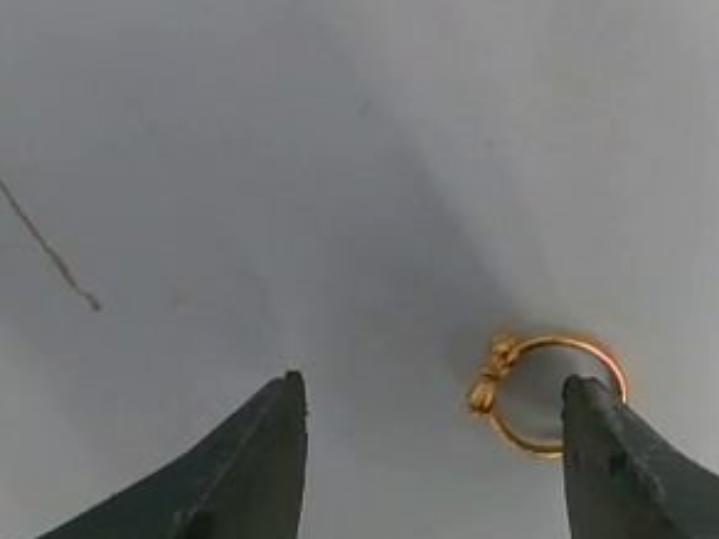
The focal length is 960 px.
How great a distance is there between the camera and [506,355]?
148mm

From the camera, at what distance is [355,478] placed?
0.529ft

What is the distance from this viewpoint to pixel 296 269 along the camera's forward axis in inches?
5.97

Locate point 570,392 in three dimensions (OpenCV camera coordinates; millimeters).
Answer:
(31, 18, 140)

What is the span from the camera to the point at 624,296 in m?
0.142

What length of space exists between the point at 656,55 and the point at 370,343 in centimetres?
6.1

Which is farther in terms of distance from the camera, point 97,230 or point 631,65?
point 97,230

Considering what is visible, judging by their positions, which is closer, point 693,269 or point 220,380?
point 693,269

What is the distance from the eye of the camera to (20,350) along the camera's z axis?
0.167 metres

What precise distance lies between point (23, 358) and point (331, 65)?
0.242 feet

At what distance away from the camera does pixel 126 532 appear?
0.289ft

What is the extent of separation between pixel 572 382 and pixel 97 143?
81 millimetres

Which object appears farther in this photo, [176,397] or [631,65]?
[176,397]

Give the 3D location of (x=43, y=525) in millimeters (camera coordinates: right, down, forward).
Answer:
(-57, 46, 177)

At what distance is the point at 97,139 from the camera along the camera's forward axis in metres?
0.152

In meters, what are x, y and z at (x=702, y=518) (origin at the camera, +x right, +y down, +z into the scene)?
(0.032, 0.023, 0.087)

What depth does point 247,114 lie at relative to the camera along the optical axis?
14.6 cm

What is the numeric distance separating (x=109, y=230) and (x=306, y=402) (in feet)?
0.136

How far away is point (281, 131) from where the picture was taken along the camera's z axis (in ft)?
0.477

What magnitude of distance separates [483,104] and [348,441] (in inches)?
2.35

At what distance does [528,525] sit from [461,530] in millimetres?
11
